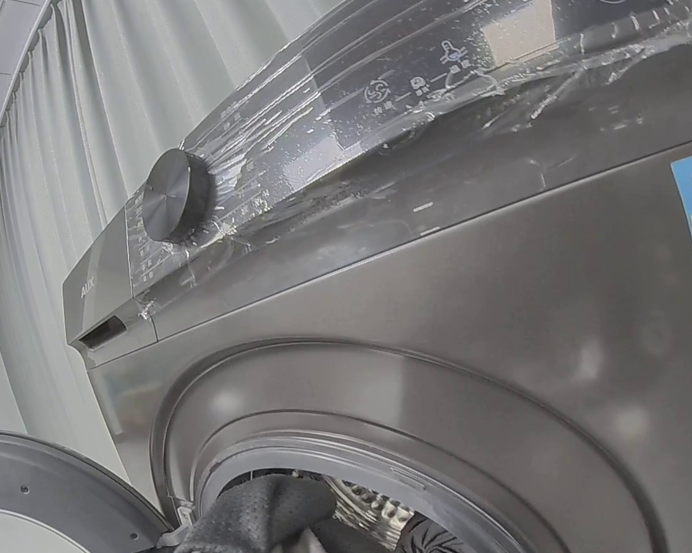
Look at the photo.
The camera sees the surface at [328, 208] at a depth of fifteen centimetres.
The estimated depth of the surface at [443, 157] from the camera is thirteen centimetres.
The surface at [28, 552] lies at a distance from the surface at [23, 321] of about two hundred fifty-nine centimetres.
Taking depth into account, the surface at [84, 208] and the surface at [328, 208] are one hundred forty-three centimetres apart.
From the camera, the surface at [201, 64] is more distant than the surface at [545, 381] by sixty-eight centimetres.
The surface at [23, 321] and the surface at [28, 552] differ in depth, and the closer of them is the surface at [28, 552].
